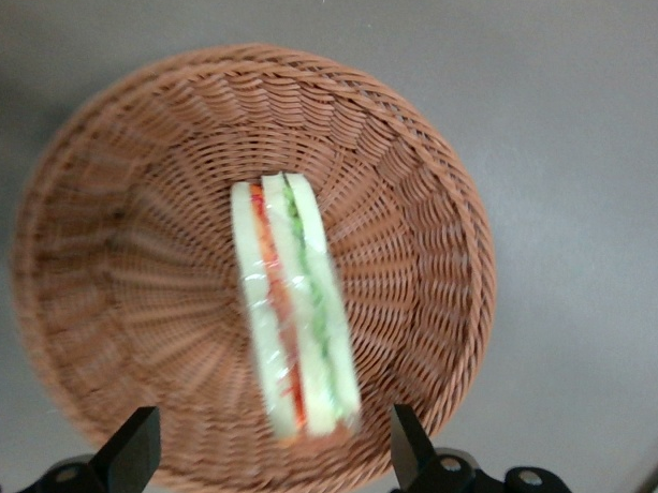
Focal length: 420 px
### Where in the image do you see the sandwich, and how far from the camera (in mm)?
292,307, 211 millimeters

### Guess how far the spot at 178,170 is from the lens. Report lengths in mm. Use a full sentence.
From where the picture was taken, the spot at 178,170 is about 276 millimeters away.

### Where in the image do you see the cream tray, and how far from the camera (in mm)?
I can't spot any cream tray.

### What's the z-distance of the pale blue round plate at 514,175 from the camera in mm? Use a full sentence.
No pale blue round plate in view, so I can't say.

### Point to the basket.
115,255

